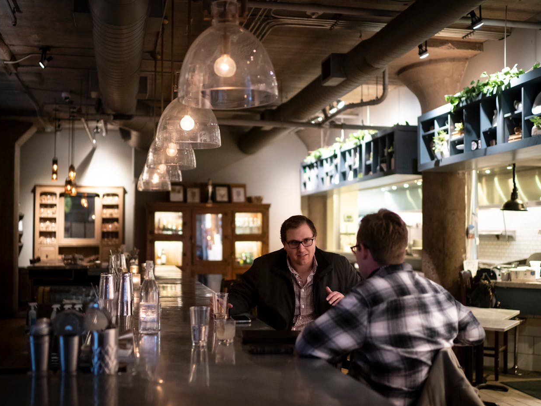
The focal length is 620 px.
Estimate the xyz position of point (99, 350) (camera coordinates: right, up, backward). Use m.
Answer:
(-0.53, -0.45, -1.91)

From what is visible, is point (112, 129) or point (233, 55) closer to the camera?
point (233, 55)

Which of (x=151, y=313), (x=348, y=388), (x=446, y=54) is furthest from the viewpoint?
(x=446, y=54)

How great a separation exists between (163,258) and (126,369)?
33.0 ft

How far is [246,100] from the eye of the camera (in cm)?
245

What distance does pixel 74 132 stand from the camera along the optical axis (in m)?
12.7

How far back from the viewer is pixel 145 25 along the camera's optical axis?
201 inches

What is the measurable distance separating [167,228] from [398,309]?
1017cm

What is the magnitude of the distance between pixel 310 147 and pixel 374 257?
1114 cm

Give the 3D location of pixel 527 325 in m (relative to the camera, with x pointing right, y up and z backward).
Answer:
(2.89, -1.37, -7.00)

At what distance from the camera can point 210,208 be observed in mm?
12201

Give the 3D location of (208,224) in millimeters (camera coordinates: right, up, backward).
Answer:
(-1221, -423, -12223)

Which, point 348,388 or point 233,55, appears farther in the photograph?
point 233,55

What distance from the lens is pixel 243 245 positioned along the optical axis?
488 inches

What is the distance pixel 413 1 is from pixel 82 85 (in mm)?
5267

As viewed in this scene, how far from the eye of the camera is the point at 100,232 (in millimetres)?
12469

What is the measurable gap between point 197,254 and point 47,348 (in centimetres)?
1018

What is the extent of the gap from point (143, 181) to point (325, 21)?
2.44m

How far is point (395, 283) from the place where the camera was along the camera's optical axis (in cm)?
215

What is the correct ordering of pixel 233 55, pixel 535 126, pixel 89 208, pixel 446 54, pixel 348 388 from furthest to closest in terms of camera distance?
pixel 89 208 > pixel 446 54 > pixel 535 126 > pixel 233 55 > pixel 348 388

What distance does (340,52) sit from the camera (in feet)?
26.1

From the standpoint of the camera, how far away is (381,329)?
211 centimetres

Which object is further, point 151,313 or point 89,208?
point 89,208
